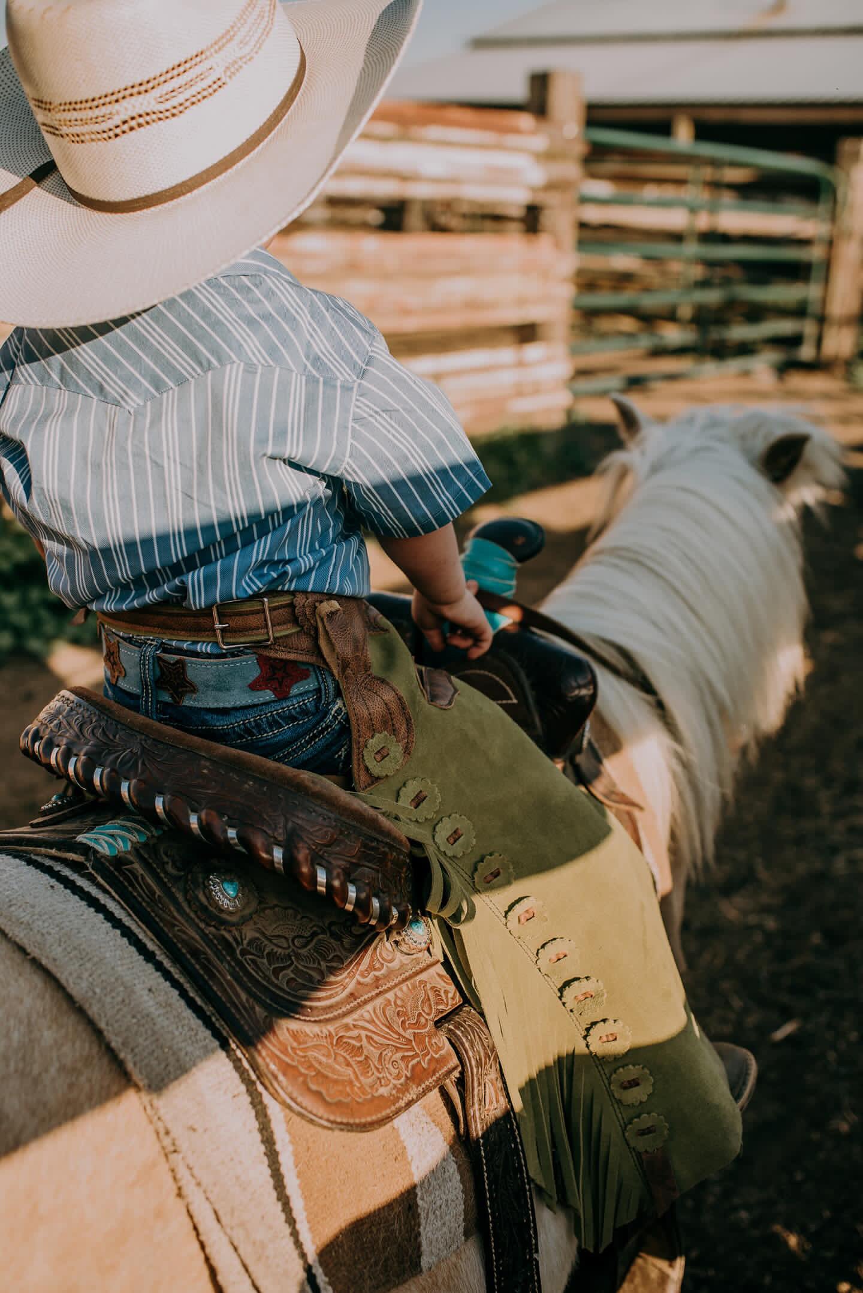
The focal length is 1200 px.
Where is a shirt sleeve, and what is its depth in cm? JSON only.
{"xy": [407, 453], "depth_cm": 86.9}
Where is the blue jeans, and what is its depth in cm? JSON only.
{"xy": [255, 724], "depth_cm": 89.7}
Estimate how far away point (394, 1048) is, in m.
0.88
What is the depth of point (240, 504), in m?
0.83
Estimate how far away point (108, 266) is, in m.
0.83
